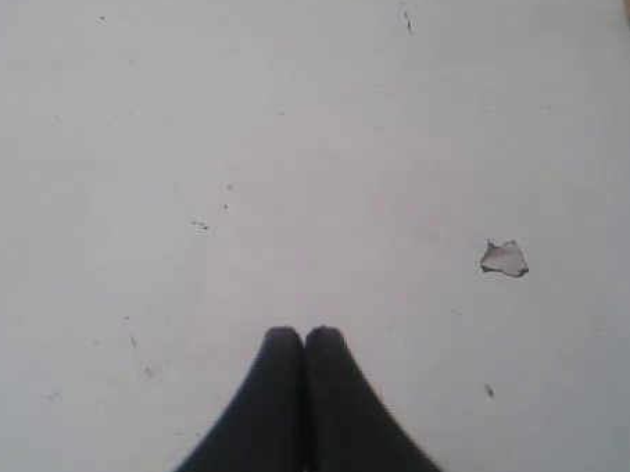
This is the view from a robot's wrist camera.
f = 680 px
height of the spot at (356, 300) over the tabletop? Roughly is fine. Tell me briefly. Measured up from the tabletop, the spot at (356, 300) is at 0 millimetres.
